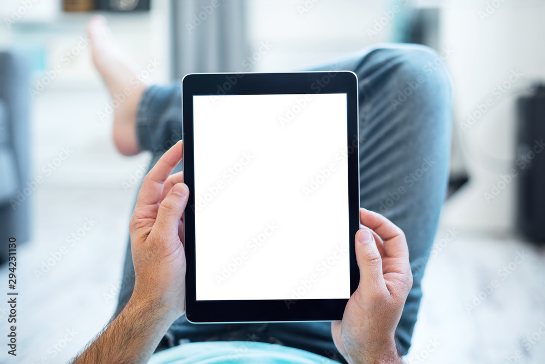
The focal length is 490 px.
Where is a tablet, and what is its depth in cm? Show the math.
Position in the image: (270, 195)
Endpoints: (265, 320), (274, 73)
Size in pixels = √((274 - 265)² + (320 - 73)²) = 247 px
Actual size ≈ 23.8 cm
Depth = focal length · actual size / size in pixels = 490 · 23.8 / 247 = 47.2 cm
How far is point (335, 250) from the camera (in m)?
0.474
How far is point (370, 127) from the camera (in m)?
0.575
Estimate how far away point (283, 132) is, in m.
0.473
